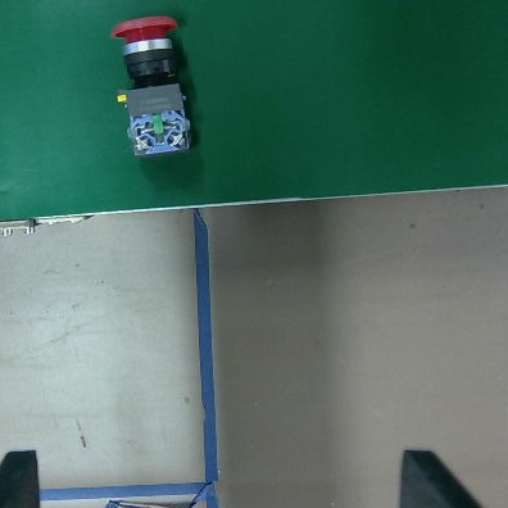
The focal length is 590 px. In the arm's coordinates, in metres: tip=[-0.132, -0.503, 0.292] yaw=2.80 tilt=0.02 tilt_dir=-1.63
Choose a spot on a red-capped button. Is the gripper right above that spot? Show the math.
Red-capped button: at (154, 27)
Spot straight below the gripper: (200, 285)
Offset right in the image: about -0.026 m
Offset up in the image: about 0.172 m
Image right, in the arm's axes = (cos(yaw), sin(yaw)) = (cos(2.80), sin(2.80)) = (-0.942, 0.335)
Image up, in the arm's axes = (-sin(yaw), cos(yaw)) = (-0.335, -0.942)
Move = offset right * image right + offset up * image up = -0.026 * (-0.942, 0.335) + 0.172 * (-0.335, -0.942) = (-0.033, -0.171) m
Goal = tip + move = (-0.132, -0.503) + (-0.033, -0.171) = (-0.165, -0.674) m
Distance to move = sqrt((-0.033)^2 + (-0.171)^2) = 0.174 m
Lined up (within 0.02 m)? 0.174 >= 0.02, so no
